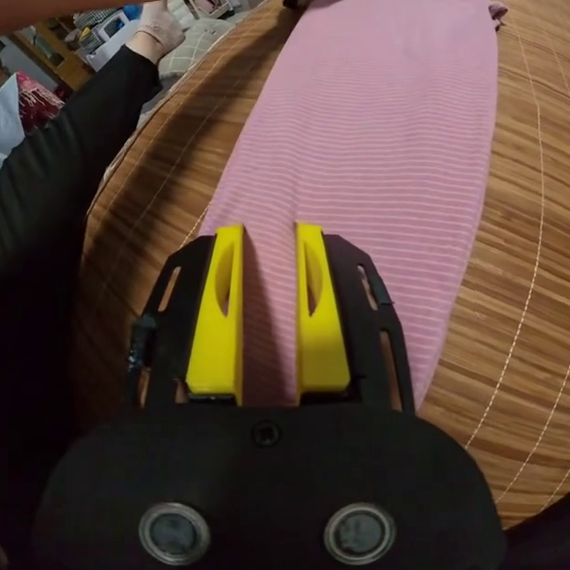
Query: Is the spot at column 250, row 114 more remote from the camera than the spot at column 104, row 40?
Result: No.
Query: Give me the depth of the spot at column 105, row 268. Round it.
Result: 24 centimetres or so.
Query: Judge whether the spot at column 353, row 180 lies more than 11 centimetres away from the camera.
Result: Yes.
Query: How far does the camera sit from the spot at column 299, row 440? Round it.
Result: About 5 centimetres from the camera.
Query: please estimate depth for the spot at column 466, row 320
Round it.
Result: About 14 centimetres.
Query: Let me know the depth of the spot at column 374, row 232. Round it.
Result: Roughly 16 centimetres.
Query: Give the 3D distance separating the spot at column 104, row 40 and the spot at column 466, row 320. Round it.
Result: ~247 centimetres
